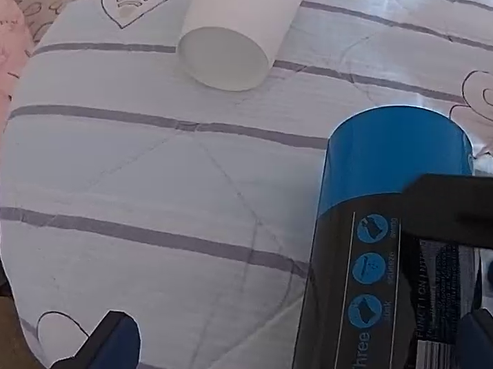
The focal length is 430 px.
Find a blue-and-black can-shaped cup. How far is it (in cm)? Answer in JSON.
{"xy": [386, 296], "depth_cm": 12.1}
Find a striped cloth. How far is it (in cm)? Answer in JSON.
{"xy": [156, 196], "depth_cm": 20.0}
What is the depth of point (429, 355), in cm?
11.1
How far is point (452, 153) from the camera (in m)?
0.155
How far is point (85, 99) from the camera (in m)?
0.232
